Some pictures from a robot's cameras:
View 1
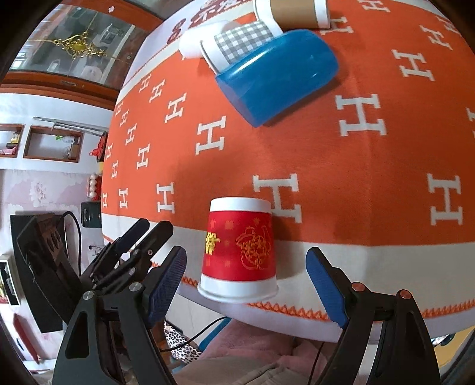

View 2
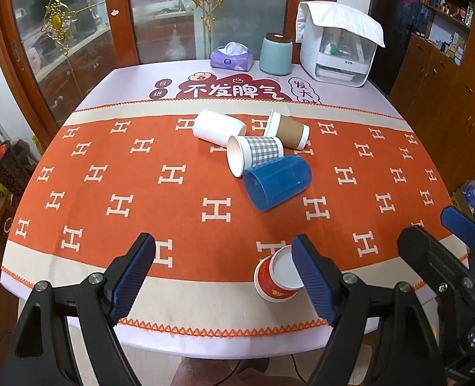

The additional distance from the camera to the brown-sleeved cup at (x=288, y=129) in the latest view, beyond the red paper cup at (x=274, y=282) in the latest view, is 0.174 metres.
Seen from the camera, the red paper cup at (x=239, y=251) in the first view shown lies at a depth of 0.133 metres.
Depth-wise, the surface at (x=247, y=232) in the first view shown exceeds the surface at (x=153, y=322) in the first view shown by 0.075 metres.
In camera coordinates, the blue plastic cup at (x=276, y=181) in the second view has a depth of 0.326 metres.
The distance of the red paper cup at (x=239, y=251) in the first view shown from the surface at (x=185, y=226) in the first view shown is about 0.138 metres.
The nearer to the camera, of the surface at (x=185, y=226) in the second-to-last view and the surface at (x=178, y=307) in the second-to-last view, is the surface at (x=185, y=226) in the second-to-last view.
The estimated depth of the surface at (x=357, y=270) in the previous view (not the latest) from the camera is 0.137 metres.
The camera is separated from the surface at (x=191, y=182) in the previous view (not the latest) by 0.240 metres.
